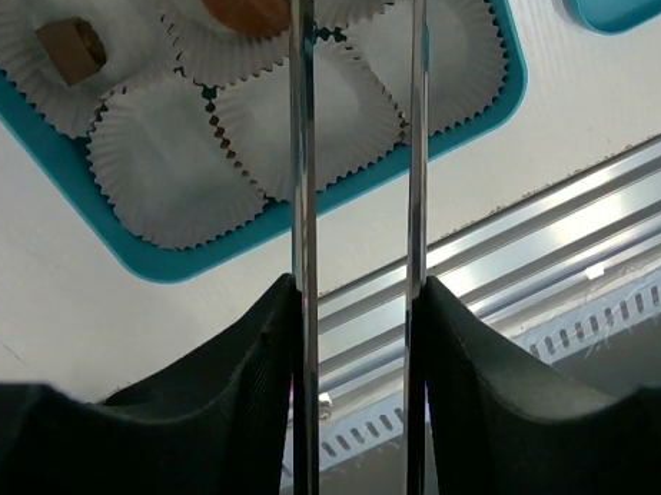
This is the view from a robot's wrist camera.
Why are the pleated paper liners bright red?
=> They aren't red, the pleated paper liners are white.
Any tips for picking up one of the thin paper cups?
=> Pinch it lightly by the rim so the thin paper doesn't crush or tear.
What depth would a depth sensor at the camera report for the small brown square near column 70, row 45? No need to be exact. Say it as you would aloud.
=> Twenty-two centimetres.
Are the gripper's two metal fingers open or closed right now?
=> Open, with a gap between them
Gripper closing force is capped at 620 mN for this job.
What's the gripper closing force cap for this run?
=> 620 mN
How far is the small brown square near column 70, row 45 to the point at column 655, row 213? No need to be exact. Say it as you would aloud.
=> Thirty-two centimetres.
